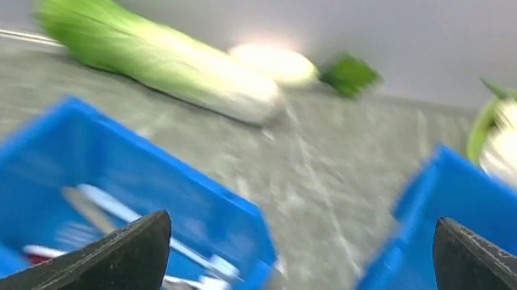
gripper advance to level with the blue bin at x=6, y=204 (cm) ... 14.3
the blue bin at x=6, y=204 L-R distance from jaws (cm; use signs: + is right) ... -26.6
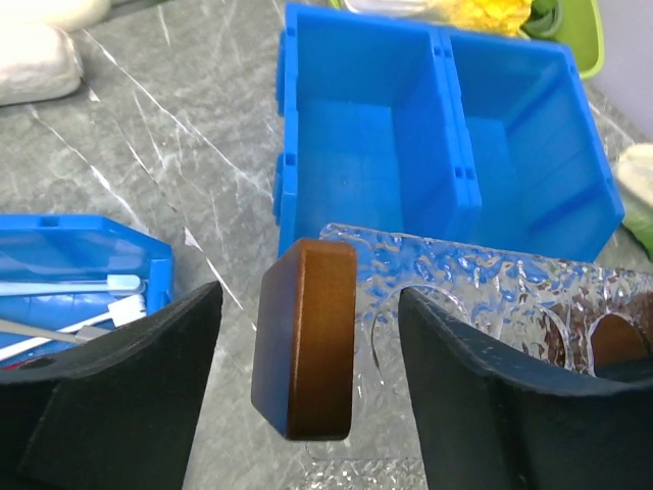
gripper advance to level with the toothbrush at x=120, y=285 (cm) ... 10.5
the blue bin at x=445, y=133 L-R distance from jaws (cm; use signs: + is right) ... 10.9
